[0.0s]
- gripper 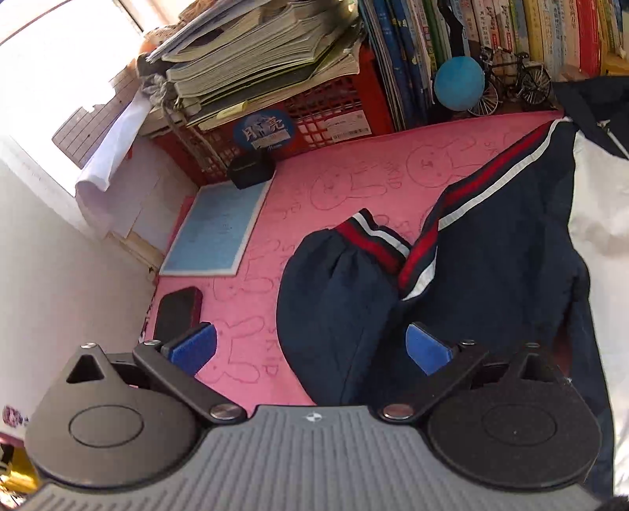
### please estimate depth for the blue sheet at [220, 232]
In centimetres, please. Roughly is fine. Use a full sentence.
The distance between the lens and the blue sheet at [220, 232] is 41 cm.

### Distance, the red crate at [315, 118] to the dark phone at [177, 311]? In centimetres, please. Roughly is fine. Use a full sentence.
The actual distance between the red crate at [315, 118] and the dark phone at [177, 311] is close to 32 cm.

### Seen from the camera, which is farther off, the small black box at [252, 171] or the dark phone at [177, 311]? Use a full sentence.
Between the dark phone at [177, 311] and the small black box at [252, 171], the one that lies farther from the camera is the small black box.

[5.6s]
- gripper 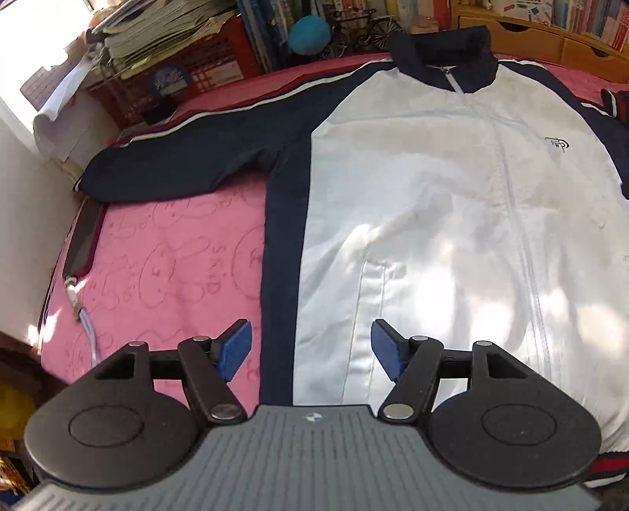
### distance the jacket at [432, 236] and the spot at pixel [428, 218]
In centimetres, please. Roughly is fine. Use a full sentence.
The segment joining the jacket at [432, 236] and the spot at pixel [428, 218] has a length of 2 cm.

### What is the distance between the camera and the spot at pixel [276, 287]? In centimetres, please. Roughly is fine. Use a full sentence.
As far as I can tell, the spot at pixel [276, 287] is 22 cm from the camera.

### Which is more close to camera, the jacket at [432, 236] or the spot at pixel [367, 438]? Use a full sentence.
Of the jacket at [432, 236] and the spot at pixel [367, 438], the lower depth value goes to the spot at pixel [367, 438].

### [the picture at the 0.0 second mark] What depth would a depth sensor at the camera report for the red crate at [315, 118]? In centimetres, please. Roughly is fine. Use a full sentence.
Relative to the camera, the red crate at [315, 118] sits at a depth of 37 cm.

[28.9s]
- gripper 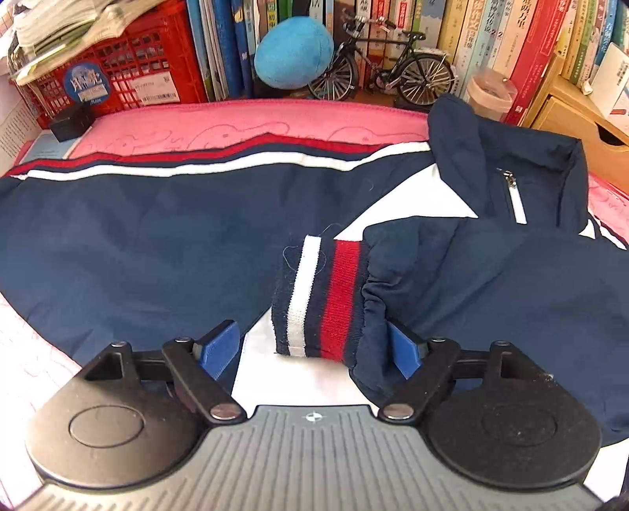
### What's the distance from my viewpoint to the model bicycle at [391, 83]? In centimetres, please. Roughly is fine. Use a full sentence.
The camera sees the model bicycle at [391, 83] at a depth of 27 cm.

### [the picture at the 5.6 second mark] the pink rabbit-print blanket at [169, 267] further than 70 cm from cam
no

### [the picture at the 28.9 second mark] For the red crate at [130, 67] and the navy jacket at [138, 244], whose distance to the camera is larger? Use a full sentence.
Of the red crate at [130, 67] and the navy jacket at [138, 244], the one with the larger depth is the red crate.

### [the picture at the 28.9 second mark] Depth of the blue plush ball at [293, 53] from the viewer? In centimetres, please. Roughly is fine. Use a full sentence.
The distance between the lens and the blue plush ball at [293, 53] is 22 cm.

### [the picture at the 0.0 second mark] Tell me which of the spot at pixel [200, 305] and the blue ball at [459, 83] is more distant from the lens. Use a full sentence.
Measured from the camera, the farther of the spot at pixel [200, 305] and the blue ball at [459, 83] is the spot at pixel [200, 305].

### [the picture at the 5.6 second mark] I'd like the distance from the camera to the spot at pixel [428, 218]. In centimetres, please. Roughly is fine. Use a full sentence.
The spot at pixel [428, 218] has a depth from the camera of 22 cm.

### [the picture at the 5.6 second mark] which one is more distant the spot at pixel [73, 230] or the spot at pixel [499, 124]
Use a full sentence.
As for the spot at pixel [73, 230] and the spot at pixel [499, 124], the farther away is the spot at pixel [73, 230].

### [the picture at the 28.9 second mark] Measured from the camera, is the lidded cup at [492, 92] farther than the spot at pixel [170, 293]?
yes

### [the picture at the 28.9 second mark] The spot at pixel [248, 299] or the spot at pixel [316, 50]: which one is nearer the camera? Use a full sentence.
Of the spot at pixel [248, 299] and the spot at pixel [316, 50], the camera is closer to the spot at pixel [248, 299].

